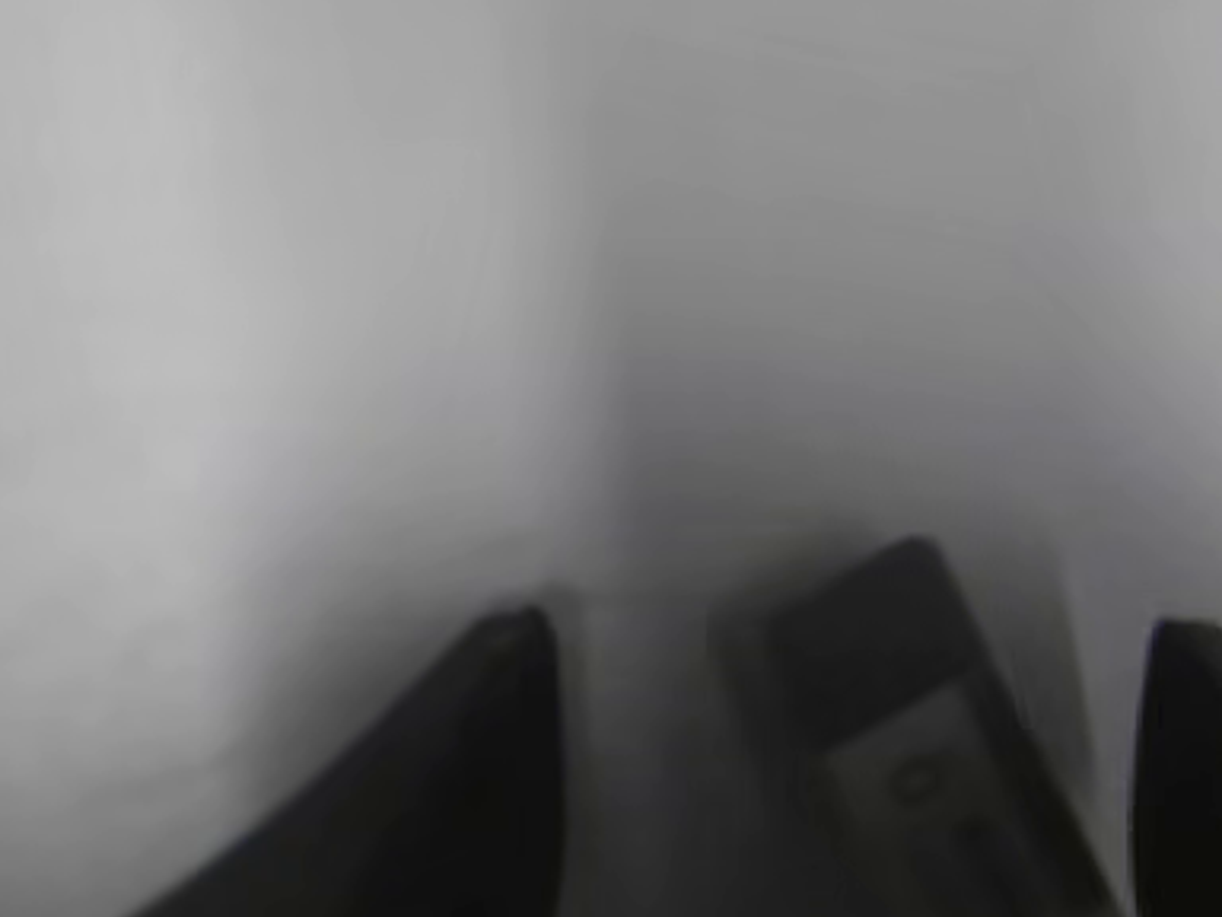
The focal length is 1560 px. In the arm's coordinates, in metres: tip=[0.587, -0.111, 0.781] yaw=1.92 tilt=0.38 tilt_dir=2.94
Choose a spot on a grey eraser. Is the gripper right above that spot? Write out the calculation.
Grey eraser: pixel (949, 835)
Going straight down, the gripper lands at: (844, 778)
Offset right in the image: about 0.007 m
Offset up in the image: about -0.004 m
Image right, in the arm's axes = (cos(yaw), sin(yaw)) = (cos(1.92), sin(1.92)) = (-0.342, 0.940)
Image up, in the arm's axes = (-sin(yaw), cos(yaw)) = (-0.940, -0.342)
Move = offset right * image right + offset up * image up = 0.007 * (-0.342, 0.940) + (-0.004) * (-0.940, -0.342) = (0.001, 0.008) m
Goal = tip + move = (0.587, -0.111) + (0.001, 0.008) = (0.588, -0.103) m
Distance to move = sqrt(0.001^2 + 0.008^2) = 0.008 m
Lined up (within 0.02 m)? 0.008 < 0.02, so yes
